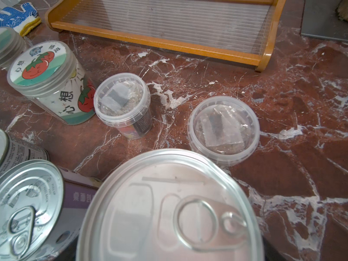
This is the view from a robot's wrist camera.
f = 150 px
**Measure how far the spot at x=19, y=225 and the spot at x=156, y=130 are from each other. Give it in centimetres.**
16.4

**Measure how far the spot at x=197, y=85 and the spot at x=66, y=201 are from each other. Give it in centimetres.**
22.8

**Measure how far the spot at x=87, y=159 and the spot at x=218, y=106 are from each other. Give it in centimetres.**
19.7

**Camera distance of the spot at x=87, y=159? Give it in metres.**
0.214

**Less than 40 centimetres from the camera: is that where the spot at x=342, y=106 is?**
Yes.

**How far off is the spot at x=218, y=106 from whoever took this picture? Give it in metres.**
0.162

